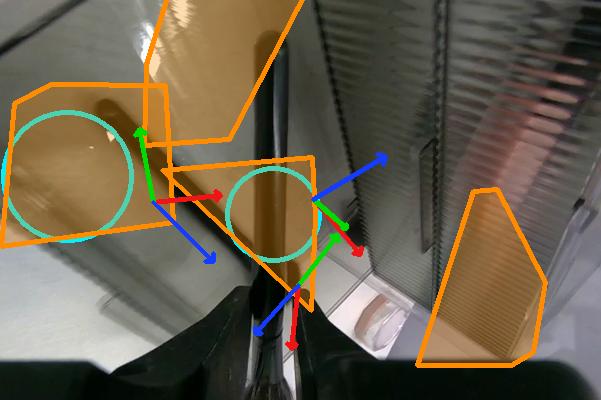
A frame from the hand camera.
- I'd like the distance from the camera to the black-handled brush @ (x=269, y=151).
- 4.5 inches
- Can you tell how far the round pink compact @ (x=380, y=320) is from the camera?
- 18.0 inches
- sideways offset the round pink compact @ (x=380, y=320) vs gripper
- 4.4 inches right
